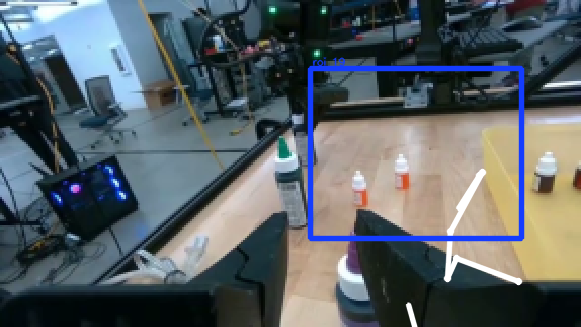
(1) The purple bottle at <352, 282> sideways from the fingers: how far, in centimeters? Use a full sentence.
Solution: The horizontal offset in the image from the tool tip to the purple bottle at <352, 282> is 3.2 centimeters to the right.
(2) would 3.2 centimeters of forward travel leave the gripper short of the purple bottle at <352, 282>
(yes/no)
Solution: Yes
